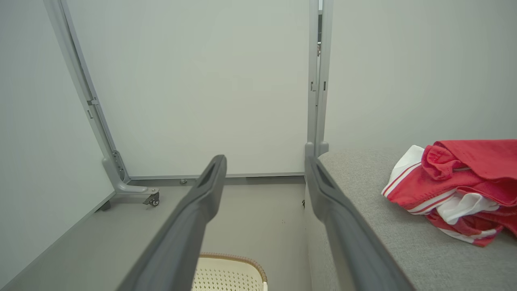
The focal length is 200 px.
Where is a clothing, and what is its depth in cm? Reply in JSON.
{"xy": [456, 190], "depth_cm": 25.4}
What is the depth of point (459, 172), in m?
0.268
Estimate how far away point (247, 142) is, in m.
0.926
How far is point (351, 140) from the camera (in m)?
0.881
